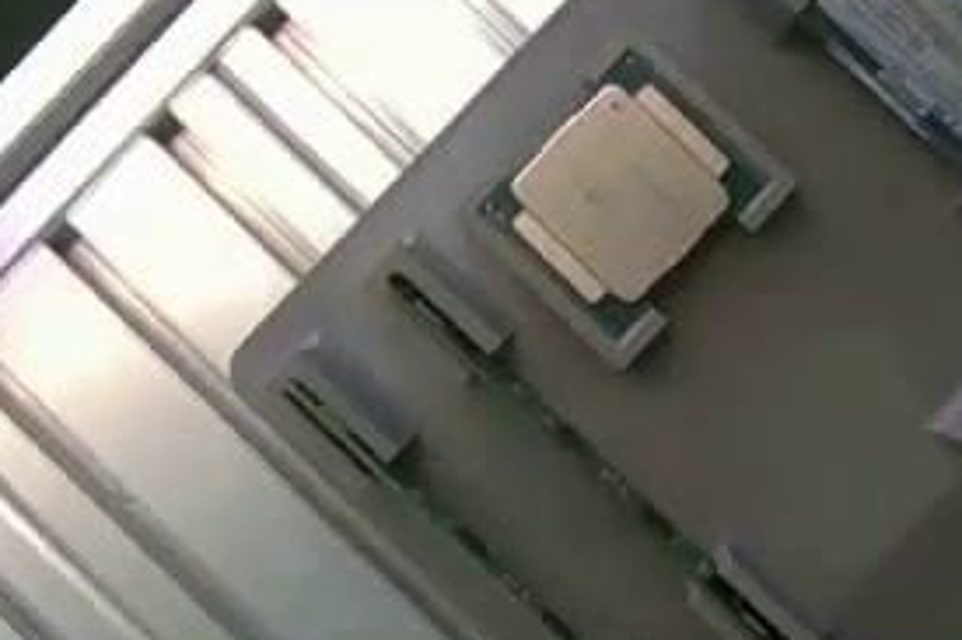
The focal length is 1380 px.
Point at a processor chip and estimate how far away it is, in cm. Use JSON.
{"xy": [624, 194], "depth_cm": 33.8}
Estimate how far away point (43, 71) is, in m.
0.364
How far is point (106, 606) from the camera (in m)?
0.361
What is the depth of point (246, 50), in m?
0.362
